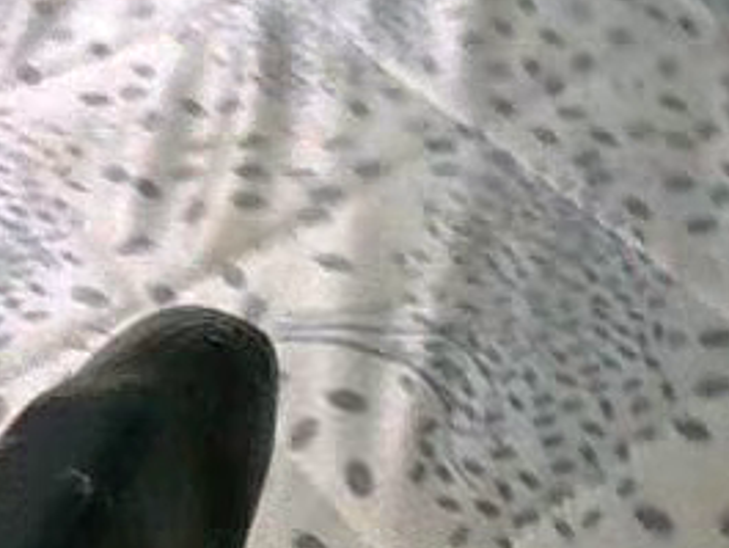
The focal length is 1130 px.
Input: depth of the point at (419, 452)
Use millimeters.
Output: That's 236 mm.
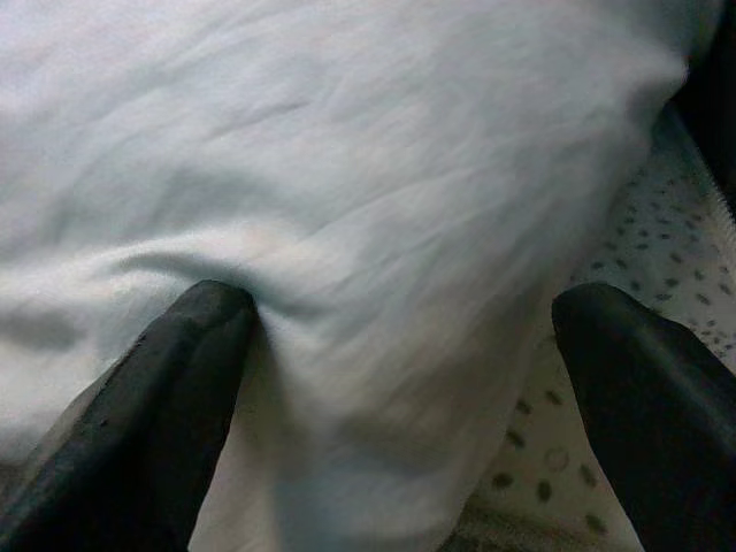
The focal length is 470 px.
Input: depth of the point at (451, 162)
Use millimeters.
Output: That's 92 mm.
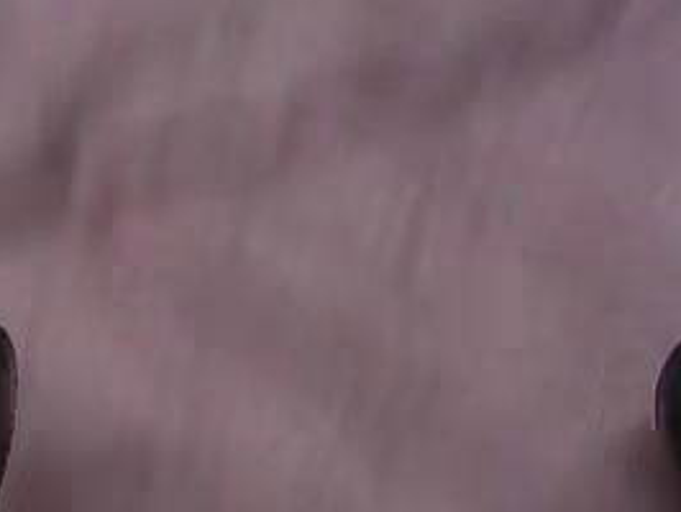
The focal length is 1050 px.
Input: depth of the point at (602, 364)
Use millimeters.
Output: That's 118 mm.
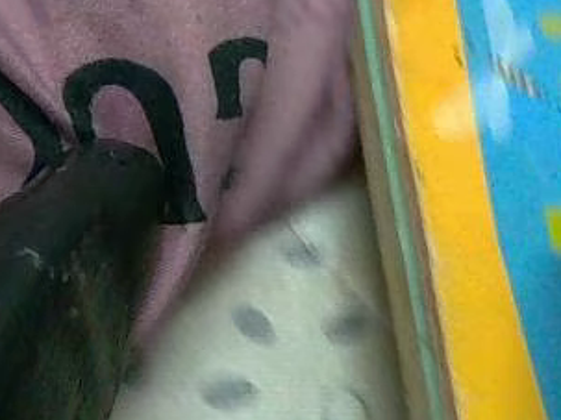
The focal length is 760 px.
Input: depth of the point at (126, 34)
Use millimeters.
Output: That's 101 mm.
